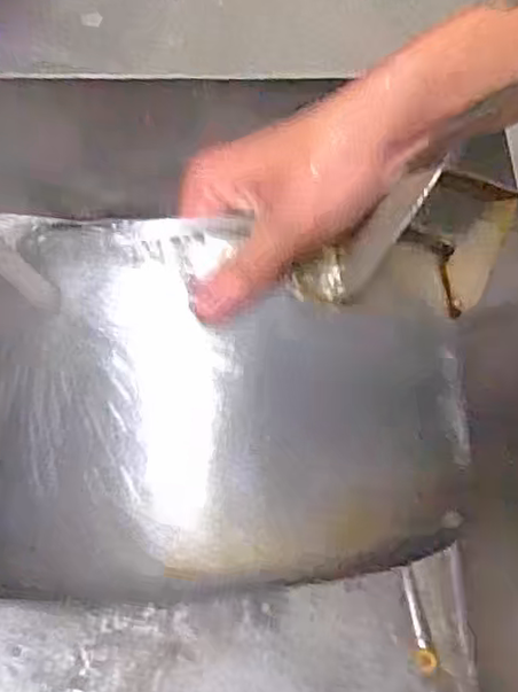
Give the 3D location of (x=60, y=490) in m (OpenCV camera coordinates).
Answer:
(-0.090, 0.065, 0.336)

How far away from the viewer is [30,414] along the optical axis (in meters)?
0.34

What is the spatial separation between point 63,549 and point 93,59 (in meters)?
0.40

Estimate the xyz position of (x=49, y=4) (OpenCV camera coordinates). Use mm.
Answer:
(-167, -273, 568)

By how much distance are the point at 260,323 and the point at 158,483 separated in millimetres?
84

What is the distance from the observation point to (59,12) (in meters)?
0.57

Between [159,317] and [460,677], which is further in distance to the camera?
[460,677]

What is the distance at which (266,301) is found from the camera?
0.34 metres

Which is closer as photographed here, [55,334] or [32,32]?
[55,334]

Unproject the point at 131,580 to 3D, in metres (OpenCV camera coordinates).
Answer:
(-0.057, 0.104, 0.337)

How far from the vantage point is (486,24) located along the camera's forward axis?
1.042 feet

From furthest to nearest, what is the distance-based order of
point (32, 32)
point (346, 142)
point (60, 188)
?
point (60, 188) > point (32, 32) > point (346, 142)

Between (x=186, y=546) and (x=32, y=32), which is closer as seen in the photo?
(x=186, y=546)

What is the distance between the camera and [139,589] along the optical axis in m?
0.34

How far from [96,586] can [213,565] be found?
2.19 inches

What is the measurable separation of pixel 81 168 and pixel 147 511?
1.574 ft

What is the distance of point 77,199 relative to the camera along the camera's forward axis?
759mm

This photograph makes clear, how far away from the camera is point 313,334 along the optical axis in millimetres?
350

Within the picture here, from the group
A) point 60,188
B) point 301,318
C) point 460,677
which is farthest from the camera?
point 60,188

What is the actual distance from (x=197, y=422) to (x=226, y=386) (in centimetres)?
2.1

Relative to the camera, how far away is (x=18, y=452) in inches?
13.60

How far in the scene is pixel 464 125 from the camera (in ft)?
1.13

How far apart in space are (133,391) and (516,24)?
0.760 ft
